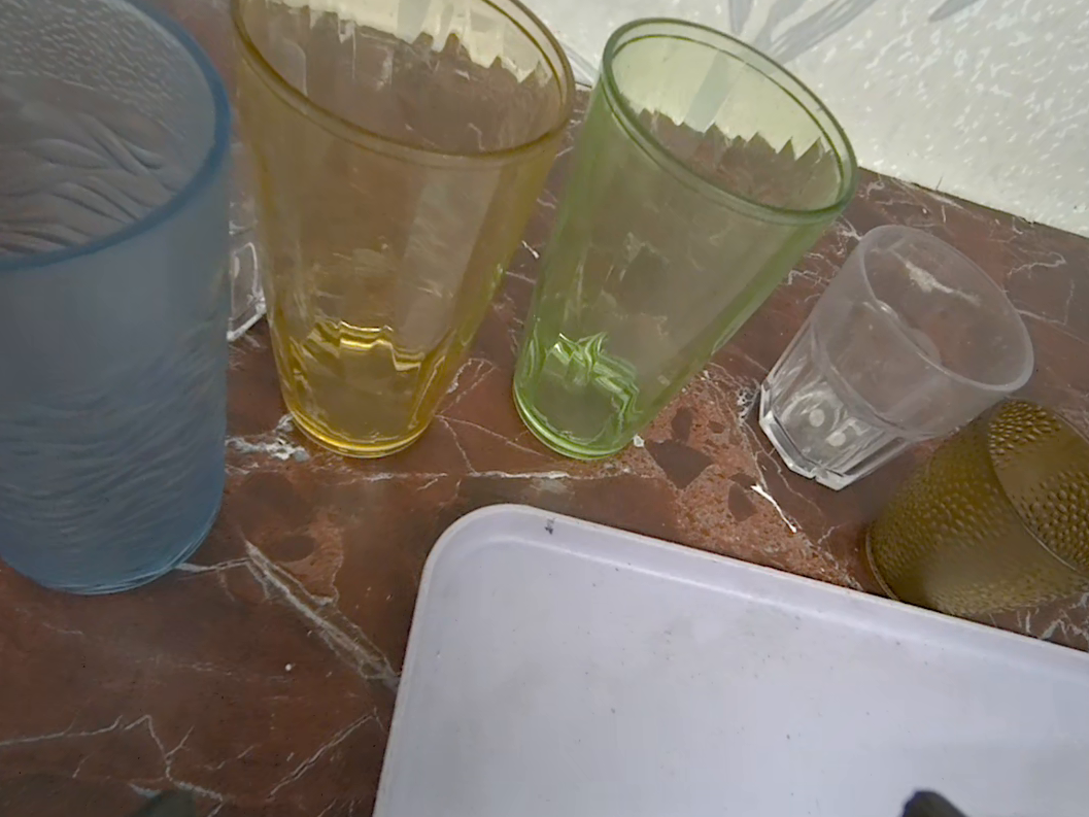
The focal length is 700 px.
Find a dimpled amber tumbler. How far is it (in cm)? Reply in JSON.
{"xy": [1008, 528], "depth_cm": 25.2}
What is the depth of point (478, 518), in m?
0.250
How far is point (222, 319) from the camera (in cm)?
16.3
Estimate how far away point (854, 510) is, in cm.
33.6
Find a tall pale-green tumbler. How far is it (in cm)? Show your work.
Position in the image: (665, 257)
Edges: (557, 217), (777, 284)
Size in pixels = √((777 − 557)² + (284 − 217)²) = 230 px
Actual size ≈ 7.1 cm
Distance from the camera = focal length × actual size ÷ size in pixels = 700 × 7.1 ÷ 230 = 21.6 cm
